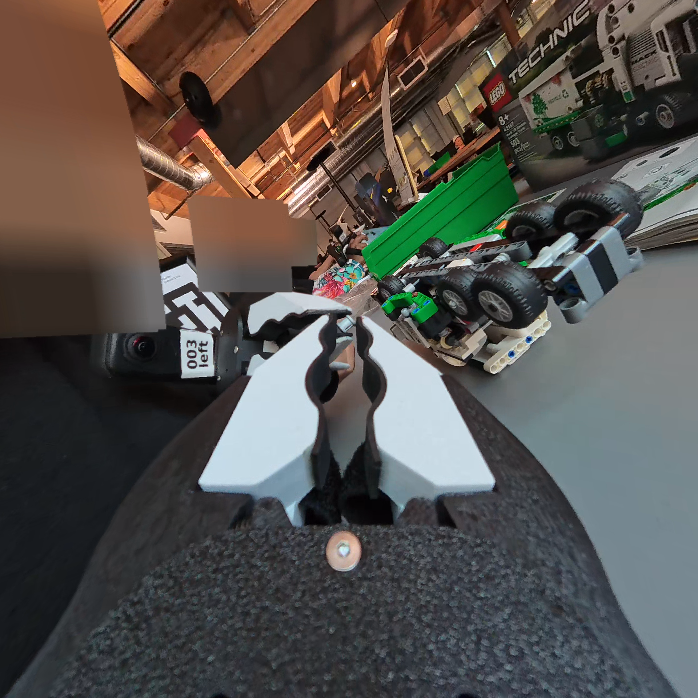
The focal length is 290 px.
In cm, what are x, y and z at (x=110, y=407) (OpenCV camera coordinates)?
(-18.3, 4.5, 22.5)

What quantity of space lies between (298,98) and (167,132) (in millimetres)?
1599

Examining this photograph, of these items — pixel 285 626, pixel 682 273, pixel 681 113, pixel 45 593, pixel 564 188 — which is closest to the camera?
pixel 285 626

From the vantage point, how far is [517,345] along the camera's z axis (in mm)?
208

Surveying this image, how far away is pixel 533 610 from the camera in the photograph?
0.043 metres

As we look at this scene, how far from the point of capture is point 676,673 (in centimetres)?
8.1

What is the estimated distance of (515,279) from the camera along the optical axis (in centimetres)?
11.6

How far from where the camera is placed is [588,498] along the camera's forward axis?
4.94 inches

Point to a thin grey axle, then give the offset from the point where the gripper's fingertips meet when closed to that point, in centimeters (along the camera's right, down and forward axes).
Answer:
[345,329], offset (-0.1, 0.5, -0.1)

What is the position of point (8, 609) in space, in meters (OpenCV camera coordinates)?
(-0.169, 0.129, 0.145)

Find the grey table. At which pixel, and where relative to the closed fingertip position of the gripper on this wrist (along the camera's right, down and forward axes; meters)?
[604,434], offset (0.123, 0.056, -0.012)

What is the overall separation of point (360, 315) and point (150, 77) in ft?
13.973

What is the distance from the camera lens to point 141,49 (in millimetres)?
2809

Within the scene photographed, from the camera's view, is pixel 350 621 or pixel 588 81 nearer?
pixel 350 621

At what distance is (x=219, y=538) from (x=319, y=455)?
0.026m

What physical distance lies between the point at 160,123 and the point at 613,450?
470.1 cm

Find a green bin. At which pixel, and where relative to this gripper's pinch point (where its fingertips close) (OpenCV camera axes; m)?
(442, 219), offset (0.169, -0.218, 0.375)

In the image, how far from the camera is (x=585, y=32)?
313 mm

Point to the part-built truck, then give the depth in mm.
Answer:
(491,298), 128 mm

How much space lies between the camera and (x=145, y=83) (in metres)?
2.835

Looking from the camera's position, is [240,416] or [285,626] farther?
[240,416]
